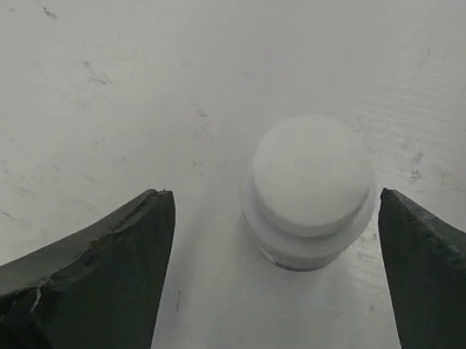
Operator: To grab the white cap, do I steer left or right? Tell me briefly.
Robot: Confirmed: right.
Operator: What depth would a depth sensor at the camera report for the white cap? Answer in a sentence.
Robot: It's 140 mm away.
